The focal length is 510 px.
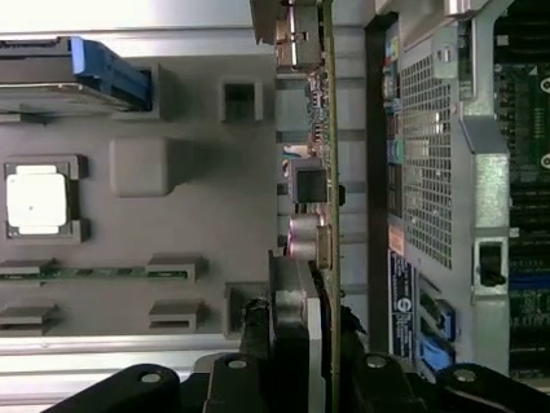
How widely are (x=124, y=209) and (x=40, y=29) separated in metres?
0.151

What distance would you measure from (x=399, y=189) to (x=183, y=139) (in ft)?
0.526

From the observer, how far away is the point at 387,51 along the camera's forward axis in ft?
1.164

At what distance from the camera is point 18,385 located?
0.405 m

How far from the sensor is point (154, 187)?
24.2cm

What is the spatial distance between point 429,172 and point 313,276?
6.64 inches

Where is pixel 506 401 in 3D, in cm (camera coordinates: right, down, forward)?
(4.2, 3.5, 9.4)

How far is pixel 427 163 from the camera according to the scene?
282 millimetres

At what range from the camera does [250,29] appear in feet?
1.237

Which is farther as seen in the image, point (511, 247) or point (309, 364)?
point (511, 247)

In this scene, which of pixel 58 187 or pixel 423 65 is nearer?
pixel 423 65

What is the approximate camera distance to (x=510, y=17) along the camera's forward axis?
0.356 meters

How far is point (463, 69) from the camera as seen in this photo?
9.13 inches

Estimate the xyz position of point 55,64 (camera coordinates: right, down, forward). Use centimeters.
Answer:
(-9.9, -6.4, 22.5)

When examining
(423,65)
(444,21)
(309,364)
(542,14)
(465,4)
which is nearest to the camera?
(309,364)

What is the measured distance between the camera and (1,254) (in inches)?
15.07

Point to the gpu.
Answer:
(324, 152)

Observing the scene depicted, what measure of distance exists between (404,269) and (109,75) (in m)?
0.247
